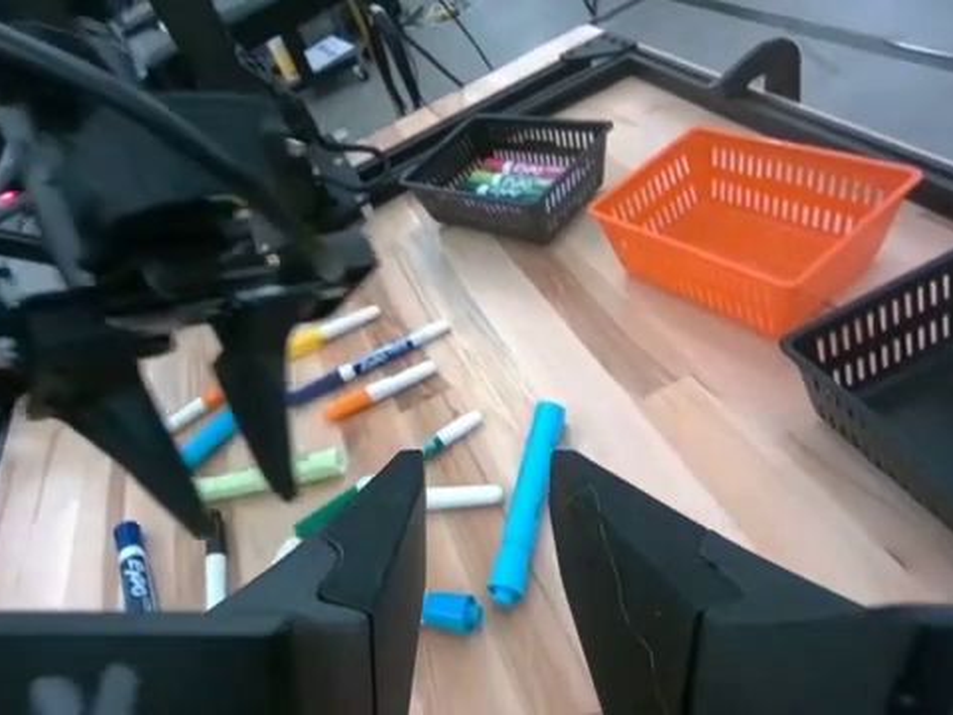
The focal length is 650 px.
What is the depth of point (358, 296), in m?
0.56
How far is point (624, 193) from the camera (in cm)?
44.4
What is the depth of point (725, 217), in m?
0.46
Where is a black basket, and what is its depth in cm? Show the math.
Position in the image: (556, 142)
Endpoints: (408, 173), (600, 184)
Size in pixels = sqrt((600 - 408)^2 + (184 - 173)^2) = 192 px
Physical size ≈ 16.9 cm
Depth = focal length * physical size / size in pixels = 650 * 16.9 / 192 = 57.2 cm
